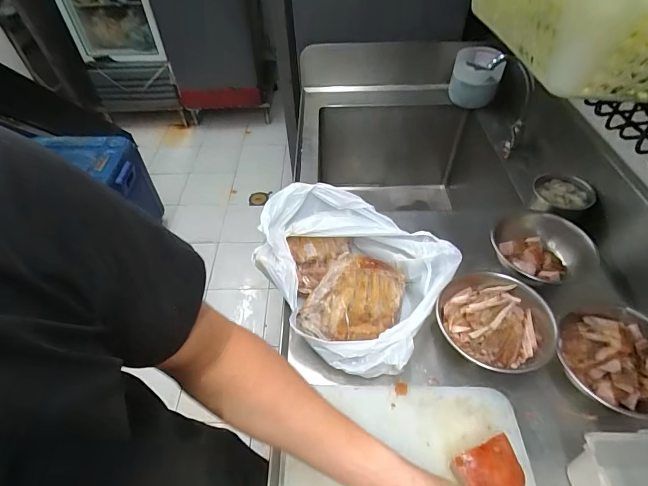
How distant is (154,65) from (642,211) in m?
2.664

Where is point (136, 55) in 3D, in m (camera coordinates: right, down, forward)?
(-1.226, -1.223, 2.367)

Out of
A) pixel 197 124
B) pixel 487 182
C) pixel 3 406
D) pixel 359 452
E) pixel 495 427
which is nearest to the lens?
pixel 3 406

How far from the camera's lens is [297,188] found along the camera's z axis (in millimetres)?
707

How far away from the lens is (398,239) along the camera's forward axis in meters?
0.727

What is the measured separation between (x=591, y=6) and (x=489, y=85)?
37.34 inches

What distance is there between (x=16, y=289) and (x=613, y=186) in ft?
3.016

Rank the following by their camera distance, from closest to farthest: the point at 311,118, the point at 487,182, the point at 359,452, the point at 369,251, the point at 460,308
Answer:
the point at 359,452, the point at 460,308, the point at 369,251, the point at 311,118, the point at 487,182

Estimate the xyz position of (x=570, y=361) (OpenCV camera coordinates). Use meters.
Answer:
(0.402, 0.193, 0.592)

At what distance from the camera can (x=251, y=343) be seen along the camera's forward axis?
1.326 feet

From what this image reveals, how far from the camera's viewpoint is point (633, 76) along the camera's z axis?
0.292 meters

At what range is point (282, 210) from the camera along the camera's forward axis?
0.719 m

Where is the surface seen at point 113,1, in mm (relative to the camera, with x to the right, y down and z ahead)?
(-1258, -1445, 2168)

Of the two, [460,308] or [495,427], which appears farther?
[460,308]

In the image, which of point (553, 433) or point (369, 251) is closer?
point (553, 433)

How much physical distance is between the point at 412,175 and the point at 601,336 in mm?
976

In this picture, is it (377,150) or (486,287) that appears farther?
(377,150)

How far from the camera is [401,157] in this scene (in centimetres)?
141.1

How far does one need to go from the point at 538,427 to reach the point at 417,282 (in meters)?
0.293

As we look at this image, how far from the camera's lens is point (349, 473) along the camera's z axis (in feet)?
1.238

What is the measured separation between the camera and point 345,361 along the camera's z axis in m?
0.586

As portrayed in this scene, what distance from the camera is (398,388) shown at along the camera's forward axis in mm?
581

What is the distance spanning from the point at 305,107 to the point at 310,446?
108.6cm
